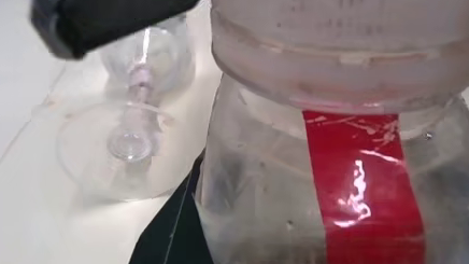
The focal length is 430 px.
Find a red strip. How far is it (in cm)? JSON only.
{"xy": [367, 200], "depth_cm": 5.4}
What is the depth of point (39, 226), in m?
0.24
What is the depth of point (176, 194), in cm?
7.3
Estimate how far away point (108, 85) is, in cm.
34.6
